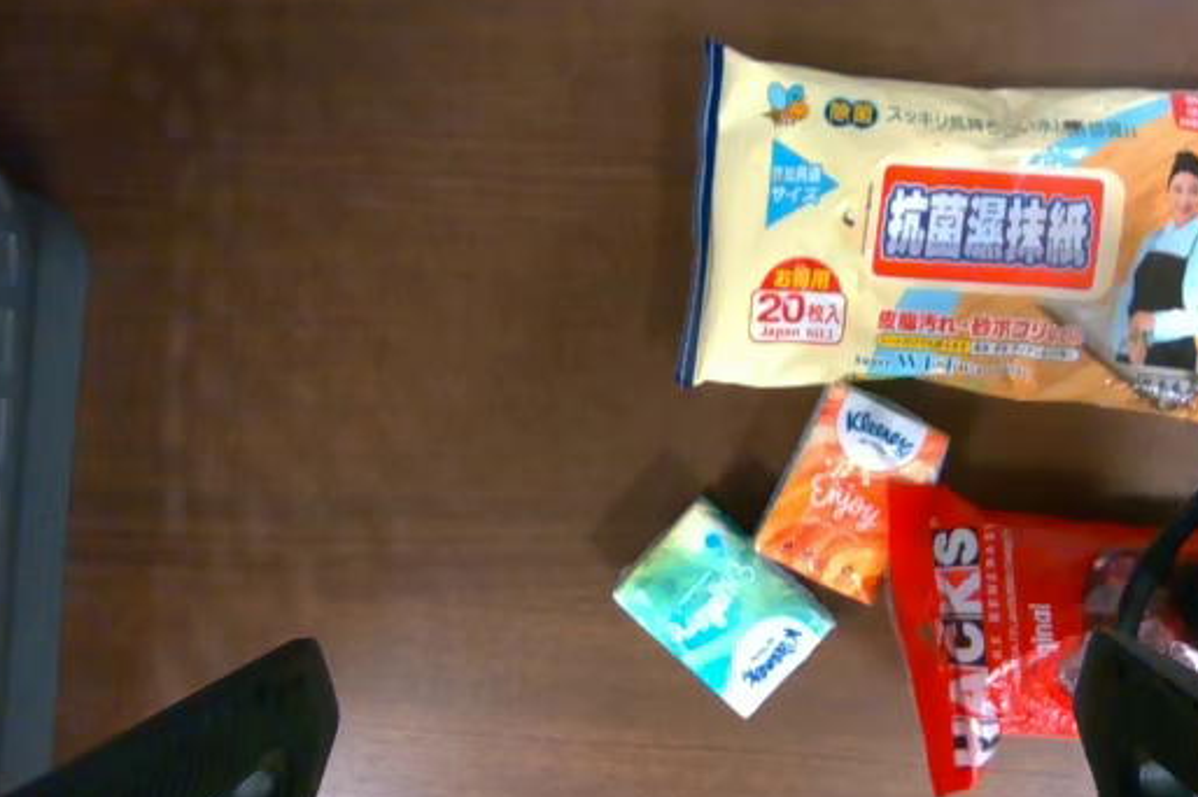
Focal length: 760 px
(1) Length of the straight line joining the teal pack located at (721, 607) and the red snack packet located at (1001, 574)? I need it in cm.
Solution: Straight line: 10.6 centimetres.
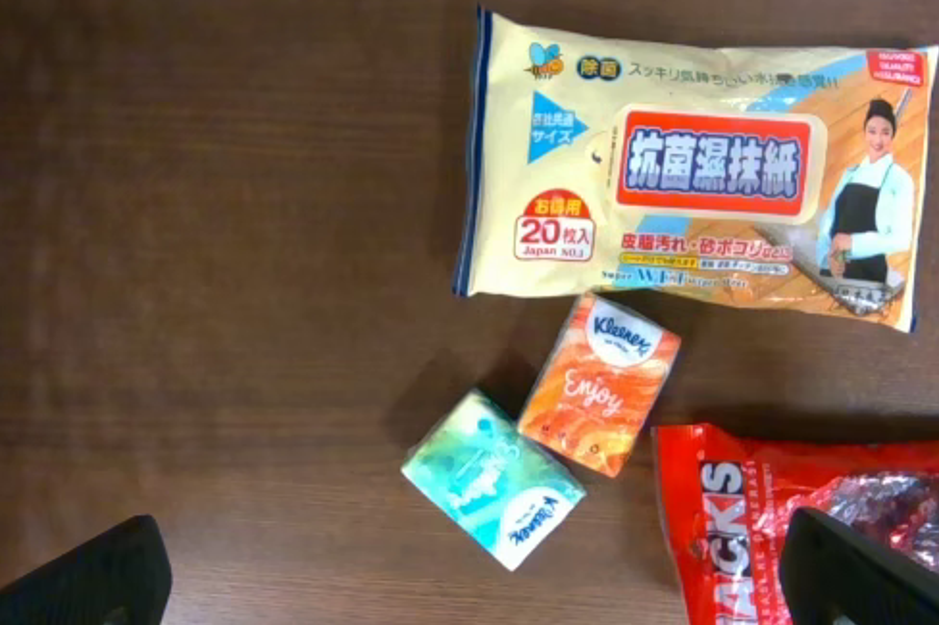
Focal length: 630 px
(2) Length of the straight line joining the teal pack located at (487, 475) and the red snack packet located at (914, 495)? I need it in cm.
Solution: Straight line: 19.1 centimetres.
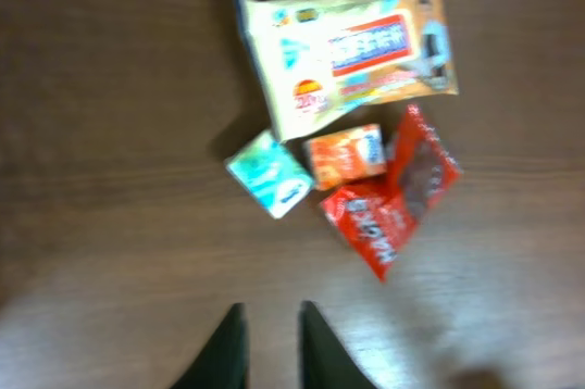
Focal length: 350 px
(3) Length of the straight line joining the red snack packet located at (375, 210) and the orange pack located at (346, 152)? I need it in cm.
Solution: Straight line: 6.4 centimetres.
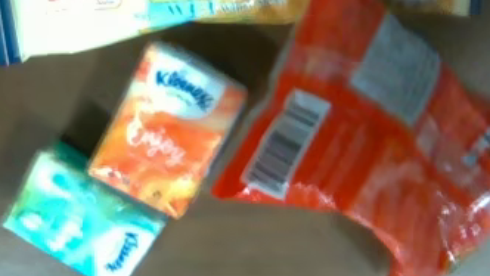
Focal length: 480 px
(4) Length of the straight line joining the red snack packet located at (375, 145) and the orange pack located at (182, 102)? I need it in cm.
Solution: Straight line: 9.0 centimetres.
